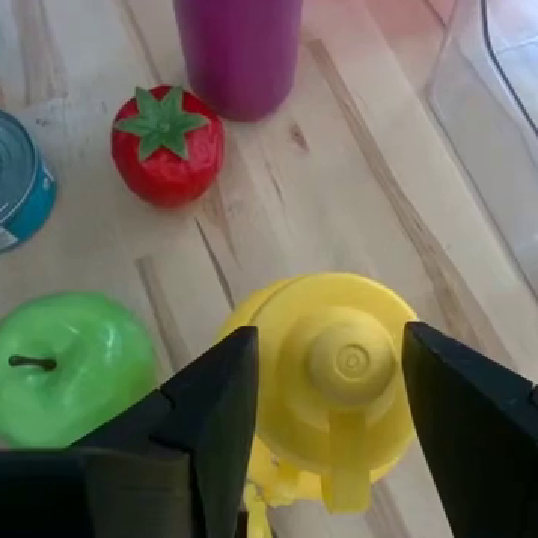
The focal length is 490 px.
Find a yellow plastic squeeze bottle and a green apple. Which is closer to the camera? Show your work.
Yellow plastic squeeze bottle: pixel (335, 427), depth ≈ 11.1 cm
Green apple: pixel (64, 371), depth ≈ 21.3 cm
Comparison: 11.1 < 21.3
Closer: yellow plastic squeeze bottle
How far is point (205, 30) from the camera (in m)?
0.256
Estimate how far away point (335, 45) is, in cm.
35.6
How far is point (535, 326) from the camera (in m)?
0.305
